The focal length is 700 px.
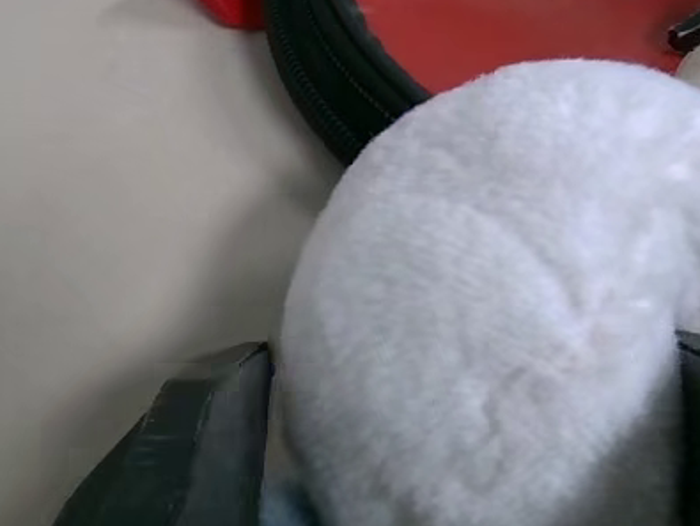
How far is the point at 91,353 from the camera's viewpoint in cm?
12.6

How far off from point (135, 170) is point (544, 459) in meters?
0.110

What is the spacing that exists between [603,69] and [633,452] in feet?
0.173

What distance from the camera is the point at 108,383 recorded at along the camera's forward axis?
0.402 feet

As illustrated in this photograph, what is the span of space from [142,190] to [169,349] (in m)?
0.039

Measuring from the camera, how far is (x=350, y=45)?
149 mm

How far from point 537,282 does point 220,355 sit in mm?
41

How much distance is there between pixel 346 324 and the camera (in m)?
0.085

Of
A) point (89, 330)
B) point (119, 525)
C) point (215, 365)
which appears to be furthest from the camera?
point (89, 330)

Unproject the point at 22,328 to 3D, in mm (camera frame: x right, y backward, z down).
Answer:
(-59, -128, 12)

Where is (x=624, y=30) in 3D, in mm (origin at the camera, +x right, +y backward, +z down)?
(69, -173, -58)

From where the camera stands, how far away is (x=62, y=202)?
144 millimetres

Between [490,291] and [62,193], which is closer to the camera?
[490,291]

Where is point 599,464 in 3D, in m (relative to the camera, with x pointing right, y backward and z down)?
(0.028, -0.077, 0.023)

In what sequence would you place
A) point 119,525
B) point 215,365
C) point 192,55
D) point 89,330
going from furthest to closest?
point 192,55 > point 89,330 > point 215,365 > point 119,525

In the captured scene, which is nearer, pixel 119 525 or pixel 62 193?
pixel 119 525

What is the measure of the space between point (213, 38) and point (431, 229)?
0.114m

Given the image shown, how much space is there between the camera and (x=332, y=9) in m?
0.154

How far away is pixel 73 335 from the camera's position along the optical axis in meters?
0.128

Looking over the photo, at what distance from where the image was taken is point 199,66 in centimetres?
17.2

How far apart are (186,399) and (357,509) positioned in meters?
0.024

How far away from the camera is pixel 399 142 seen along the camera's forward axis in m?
0.096
